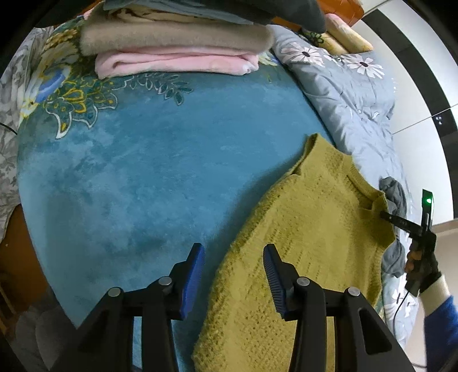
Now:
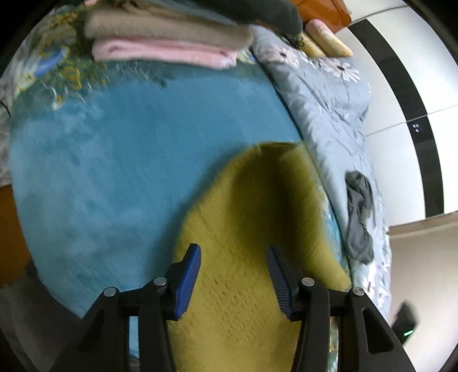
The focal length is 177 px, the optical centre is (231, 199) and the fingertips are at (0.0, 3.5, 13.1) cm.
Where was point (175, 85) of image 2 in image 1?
[193, 97]
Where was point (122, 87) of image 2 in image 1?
[132, 105]
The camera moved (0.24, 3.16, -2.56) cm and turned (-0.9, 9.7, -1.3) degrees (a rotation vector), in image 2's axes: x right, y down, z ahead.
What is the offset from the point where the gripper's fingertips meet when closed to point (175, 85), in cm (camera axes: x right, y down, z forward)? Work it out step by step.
Match in image 1: (193, 97)
Lens distortion: too large to triangulate
Depth ~ 22.7 cm
Right of the camera ~ -8.7 cm
Down from the camera ~ -18.1 cm
From the fingertips = (right, down, depth) - fingertips = (-8.7, -18.1, 22.7) - (0.0, 3.5, 13.1) = (-8.7, -21.6, 9.6) cm
Is that point where the fingertips would close? no
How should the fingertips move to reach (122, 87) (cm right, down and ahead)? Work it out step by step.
Match in image 1: (132, 105)
Lens distortion: too large to triangulate
Depth ~ 17.4 cm
Right of the camera ~ -15.0 cm
Down from the camera ~ -15.5 cm
From the fingertips = (right, down, depth) - fingertips = (-15.0, -15.5, 17.4) - (0.0, 3.5, 13.1) = (-15.0, -19.0, 4.3) cm
Is that point where the fingertips would close? no
